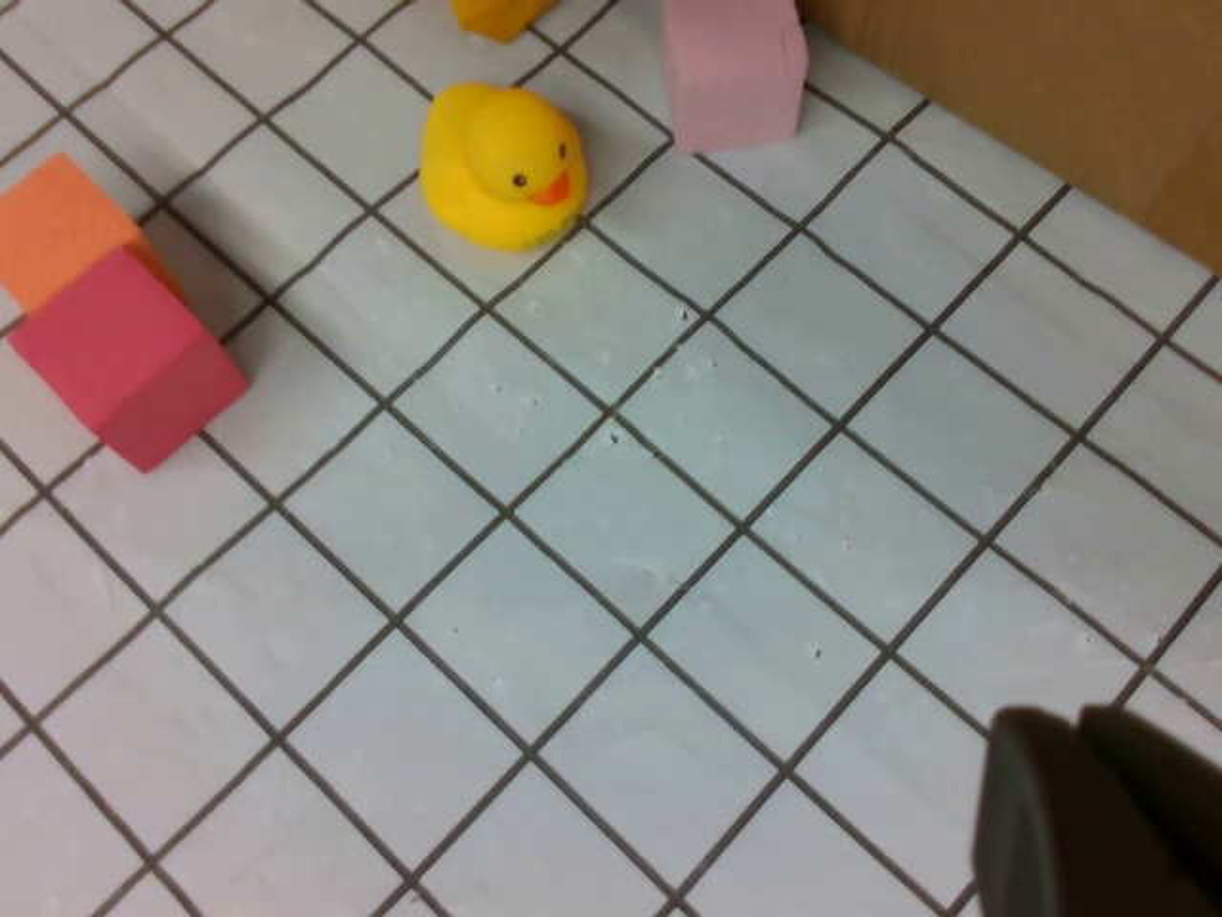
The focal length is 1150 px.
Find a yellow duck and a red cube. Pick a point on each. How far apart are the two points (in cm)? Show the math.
Yellow duck: at (503, 163), depth ≈ 30.2 cm
Red cube: at (125, 354), depth ≈ 28.7 cm
Offset across the image ≈ 10.5 cm
Depth offset = 30.2 - 28.7 = 1.5 cm
Straight-line distance = √(offset across the image² + depth offset²) = √(10.5² + 1.5²) = 10.6 cm
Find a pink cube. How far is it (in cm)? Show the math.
Pixel: (736, 52)
Edge pixels: (667, 76), (804, 76)
Size in pixels = 804 - 667 = 137 px
True size ≈ 3.7 cm
Distance from the camera = focal length × true size / size in pixels = 1150 × 3.7 / 137 = 31.1 cm
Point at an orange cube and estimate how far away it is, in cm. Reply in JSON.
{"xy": [62, 224], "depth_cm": 30.1}
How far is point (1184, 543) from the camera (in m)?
0.30
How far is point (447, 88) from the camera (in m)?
0.33
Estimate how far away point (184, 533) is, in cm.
30.6
